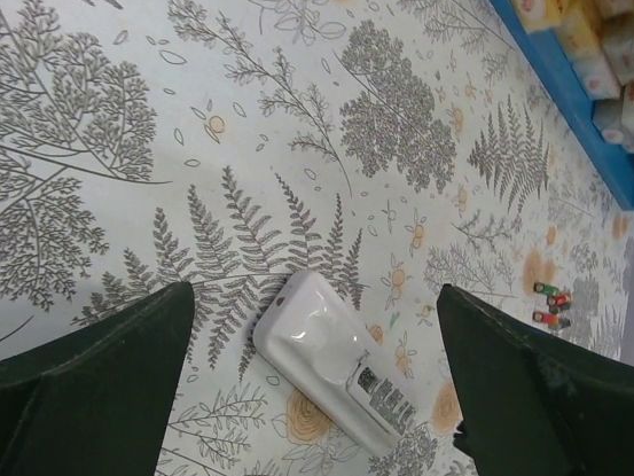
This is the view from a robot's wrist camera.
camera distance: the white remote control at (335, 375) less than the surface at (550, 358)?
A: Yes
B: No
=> B
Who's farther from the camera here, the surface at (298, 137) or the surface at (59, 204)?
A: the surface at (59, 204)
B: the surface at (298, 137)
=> B
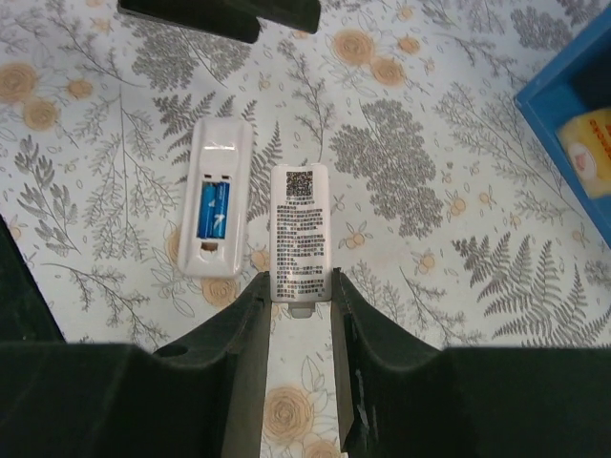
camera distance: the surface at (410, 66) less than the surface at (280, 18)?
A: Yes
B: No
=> B
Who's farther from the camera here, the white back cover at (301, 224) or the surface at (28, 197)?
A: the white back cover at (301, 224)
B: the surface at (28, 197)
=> B
